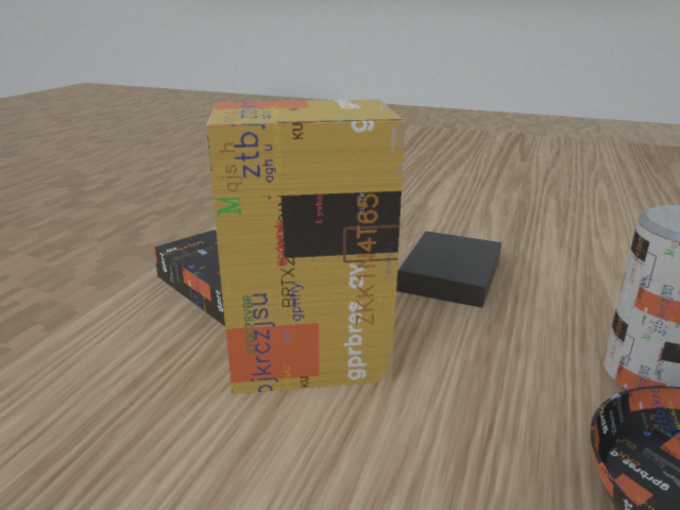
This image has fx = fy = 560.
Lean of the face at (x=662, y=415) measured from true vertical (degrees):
27
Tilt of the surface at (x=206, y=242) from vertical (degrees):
90
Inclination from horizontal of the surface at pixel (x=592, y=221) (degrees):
0
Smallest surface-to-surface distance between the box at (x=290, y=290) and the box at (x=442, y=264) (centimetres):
6.7
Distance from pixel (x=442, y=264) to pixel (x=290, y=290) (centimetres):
20.9
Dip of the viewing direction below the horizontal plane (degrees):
25
